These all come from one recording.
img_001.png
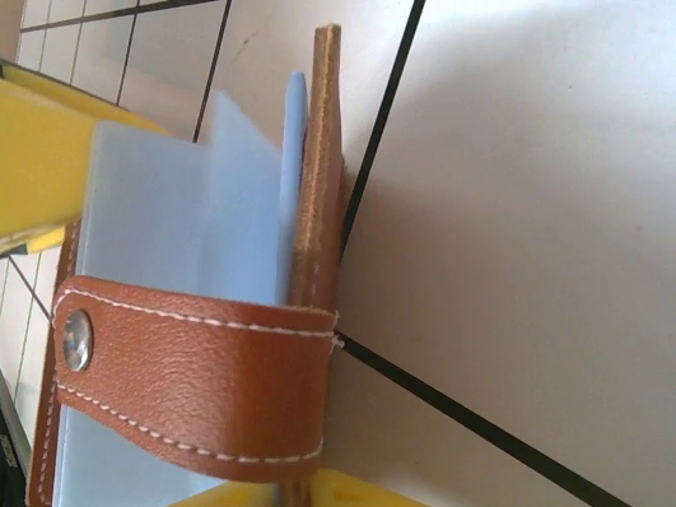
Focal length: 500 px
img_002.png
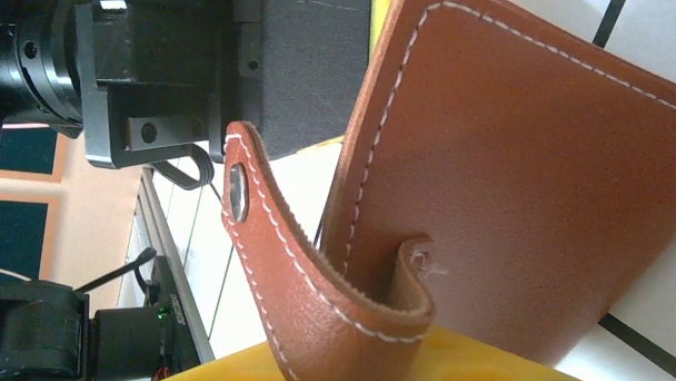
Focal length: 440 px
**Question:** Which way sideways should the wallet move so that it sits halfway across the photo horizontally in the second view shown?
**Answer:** left

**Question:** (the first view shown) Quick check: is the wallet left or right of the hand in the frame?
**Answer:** left

